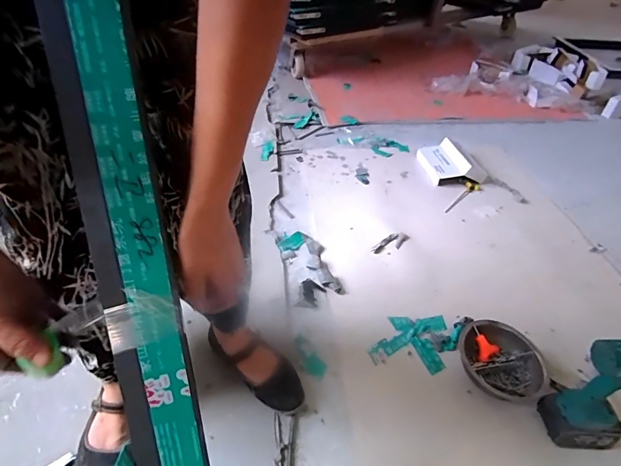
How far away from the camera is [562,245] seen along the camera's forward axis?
115.6cm

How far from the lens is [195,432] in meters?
0.417

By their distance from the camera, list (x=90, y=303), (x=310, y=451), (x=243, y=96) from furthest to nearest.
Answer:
1. (x=310, y=451)
2. (x=90, y=303)
3. (x=243, y=96)

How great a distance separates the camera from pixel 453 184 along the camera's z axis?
137.6 centimetres

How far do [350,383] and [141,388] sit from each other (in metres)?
0.543

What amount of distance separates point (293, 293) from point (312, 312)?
3.03 inches

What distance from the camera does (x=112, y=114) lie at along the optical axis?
1.144 ft

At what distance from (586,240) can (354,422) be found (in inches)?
36.21

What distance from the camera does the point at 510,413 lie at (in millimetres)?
783

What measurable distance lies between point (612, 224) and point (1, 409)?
177.9cm

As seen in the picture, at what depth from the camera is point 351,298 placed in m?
0.995

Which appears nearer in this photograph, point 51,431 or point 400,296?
point 51,431

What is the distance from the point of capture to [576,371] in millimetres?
863

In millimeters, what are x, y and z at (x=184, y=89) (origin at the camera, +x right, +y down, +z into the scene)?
(-152, -173, 478)

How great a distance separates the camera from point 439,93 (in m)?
2.020

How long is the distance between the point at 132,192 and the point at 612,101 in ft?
7.799

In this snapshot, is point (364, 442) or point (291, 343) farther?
point (291, 343)

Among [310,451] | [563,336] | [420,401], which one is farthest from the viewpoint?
[563,336]

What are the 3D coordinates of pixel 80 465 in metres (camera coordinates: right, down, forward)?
(-0.391, 0.395, 0.678)

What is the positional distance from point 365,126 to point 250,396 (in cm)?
126.6

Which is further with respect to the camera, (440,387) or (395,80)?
(395,80)

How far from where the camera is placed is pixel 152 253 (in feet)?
1.235

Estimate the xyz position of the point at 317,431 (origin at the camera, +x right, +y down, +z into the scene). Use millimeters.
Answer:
(14, 382, 762)
